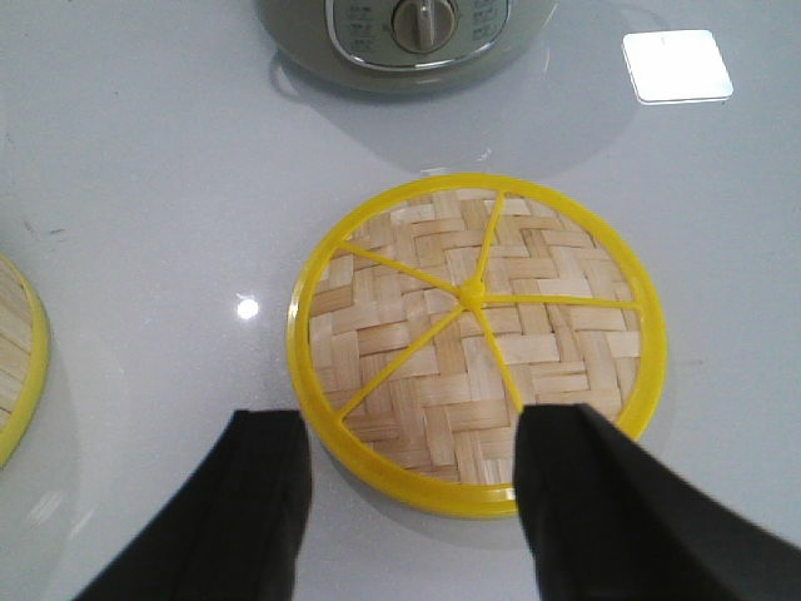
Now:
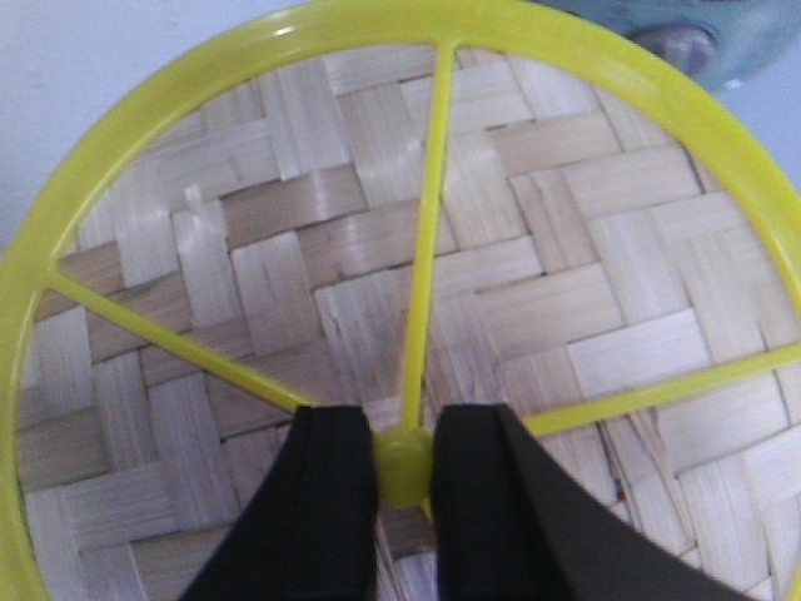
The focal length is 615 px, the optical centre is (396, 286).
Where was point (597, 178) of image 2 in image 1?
out of view
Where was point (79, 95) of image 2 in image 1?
[33, 148]
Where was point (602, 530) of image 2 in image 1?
on the gripper
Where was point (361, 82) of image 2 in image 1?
out of view
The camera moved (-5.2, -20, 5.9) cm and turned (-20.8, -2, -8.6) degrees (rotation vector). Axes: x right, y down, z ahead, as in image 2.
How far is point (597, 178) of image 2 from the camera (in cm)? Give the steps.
In image 1: out of view, so can't triangulate
Depth: about 15.2 cm
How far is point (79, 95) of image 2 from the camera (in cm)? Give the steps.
In image 1: (33, 148)
Lens distortion: small
With the camera's turn undone = (33, 148) rotated by (20.8, 2, 8.6) degrees = (44, -178)
Parallax in y = -178 - 95 = -273 px
Pixels from centre = -178 - 286 = -464 px
Depth = (focal length * move down - pixels from centre * move ahead) / parallax = (615 * (-20) - (-464) * 5.9) / (-273) = (-12300 - (-2737.6)) / (-273) = -9562.4 / (-273) = 35.0 cm
